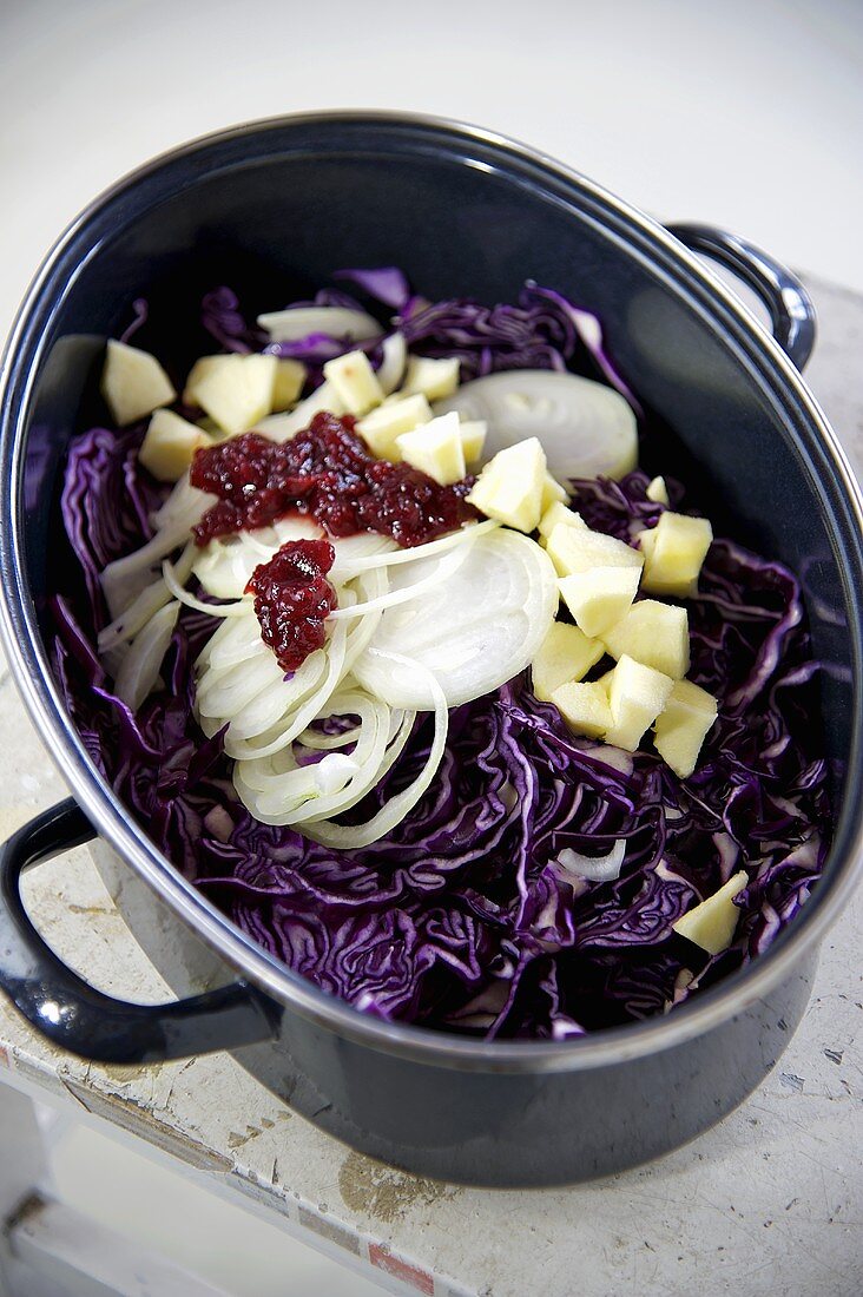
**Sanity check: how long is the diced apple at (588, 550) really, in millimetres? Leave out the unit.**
31

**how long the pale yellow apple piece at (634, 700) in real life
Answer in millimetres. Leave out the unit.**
26

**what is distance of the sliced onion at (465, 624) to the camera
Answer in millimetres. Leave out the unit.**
566

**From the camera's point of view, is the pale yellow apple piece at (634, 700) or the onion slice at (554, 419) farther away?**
onion slice

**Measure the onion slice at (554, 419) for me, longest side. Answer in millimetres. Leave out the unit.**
71

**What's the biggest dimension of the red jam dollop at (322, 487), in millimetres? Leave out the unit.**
94

